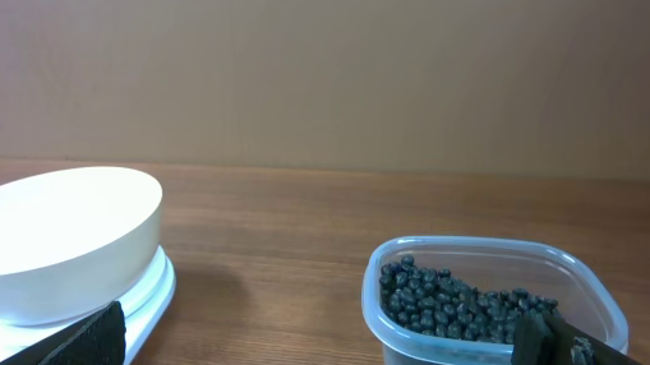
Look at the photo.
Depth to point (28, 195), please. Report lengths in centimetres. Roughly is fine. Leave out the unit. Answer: 37
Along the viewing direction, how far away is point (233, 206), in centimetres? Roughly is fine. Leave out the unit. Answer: 54
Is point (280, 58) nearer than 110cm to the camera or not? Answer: Yes
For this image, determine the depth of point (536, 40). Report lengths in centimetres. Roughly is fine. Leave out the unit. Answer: 52
